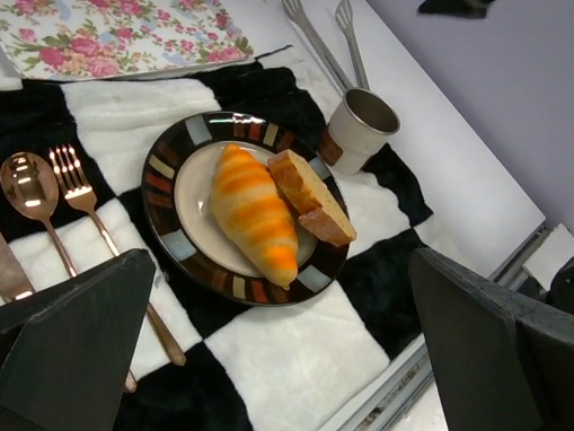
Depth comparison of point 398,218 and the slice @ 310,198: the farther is point 398,218.
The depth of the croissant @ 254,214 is 40 centimetres.
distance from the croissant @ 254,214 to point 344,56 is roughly 43 centimetres
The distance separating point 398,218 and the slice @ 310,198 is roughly 19 centimetres.
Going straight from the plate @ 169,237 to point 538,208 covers 66 centimetres.
